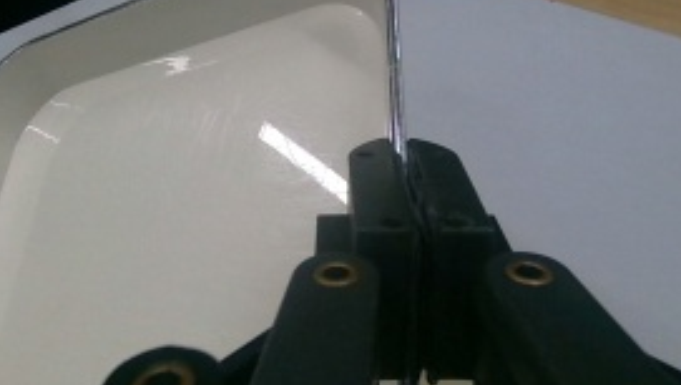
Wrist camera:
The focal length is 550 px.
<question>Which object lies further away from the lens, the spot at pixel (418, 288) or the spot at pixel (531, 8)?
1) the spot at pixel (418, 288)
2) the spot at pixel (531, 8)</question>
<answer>2</answer>
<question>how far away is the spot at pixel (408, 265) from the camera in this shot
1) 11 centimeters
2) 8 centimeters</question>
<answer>2</answer>
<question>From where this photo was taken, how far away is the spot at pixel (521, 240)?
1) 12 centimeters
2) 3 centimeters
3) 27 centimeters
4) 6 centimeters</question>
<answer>3</answer>
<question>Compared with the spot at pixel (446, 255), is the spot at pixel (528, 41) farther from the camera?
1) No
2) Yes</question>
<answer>2</answer>
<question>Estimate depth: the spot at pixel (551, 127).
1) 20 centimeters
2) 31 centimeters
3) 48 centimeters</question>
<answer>2</answer>
